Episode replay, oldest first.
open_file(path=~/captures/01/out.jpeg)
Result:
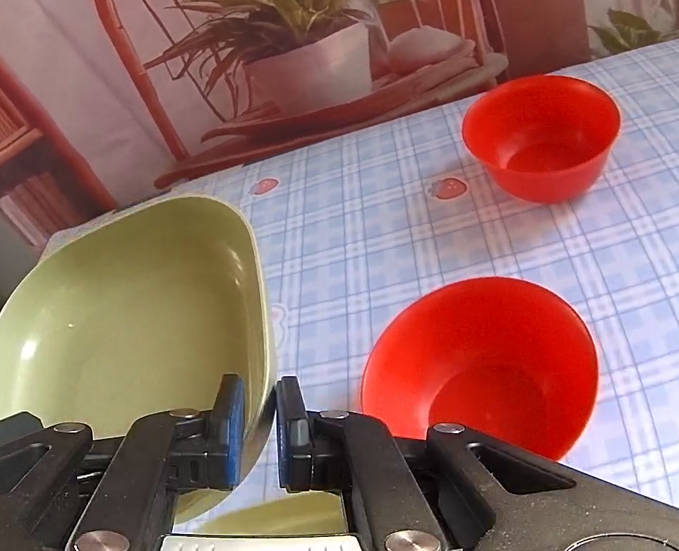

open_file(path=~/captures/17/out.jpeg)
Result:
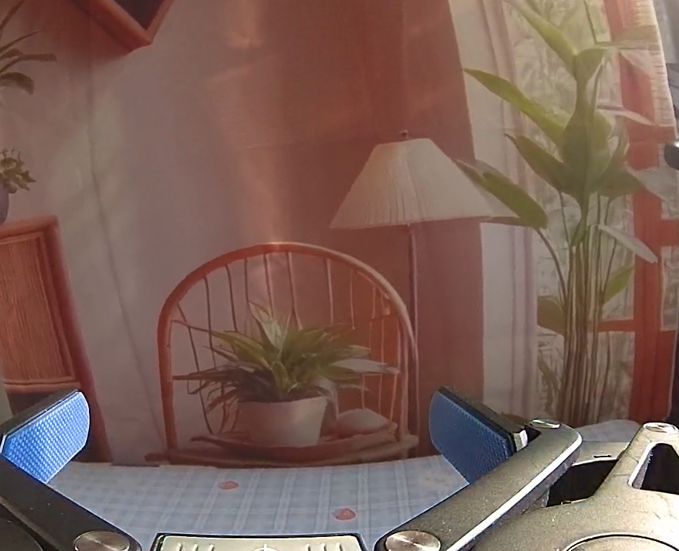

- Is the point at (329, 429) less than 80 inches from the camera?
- yes
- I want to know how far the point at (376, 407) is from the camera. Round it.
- Estimated at 33 inches.
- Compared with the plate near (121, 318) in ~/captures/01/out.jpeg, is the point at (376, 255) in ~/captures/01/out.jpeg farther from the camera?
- yes
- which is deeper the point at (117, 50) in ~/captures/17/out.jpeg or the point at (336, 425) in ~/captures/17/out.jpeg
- The more distant is the point at (336, 425) in ~/captures/17/out.jpeg.
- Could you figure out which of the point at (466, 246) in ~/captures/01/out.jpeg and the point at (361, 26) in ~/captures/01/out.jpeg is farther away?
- The point at (361, 26) in ~/captures/01/out.jpeg is further.
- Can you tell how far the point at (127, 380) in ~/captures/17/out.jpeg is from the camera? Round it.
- I'd estimate 32 inches.
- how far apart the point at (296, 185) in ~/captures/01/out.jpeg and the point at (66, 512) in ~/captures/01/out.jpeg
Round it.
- 17 inches or so.
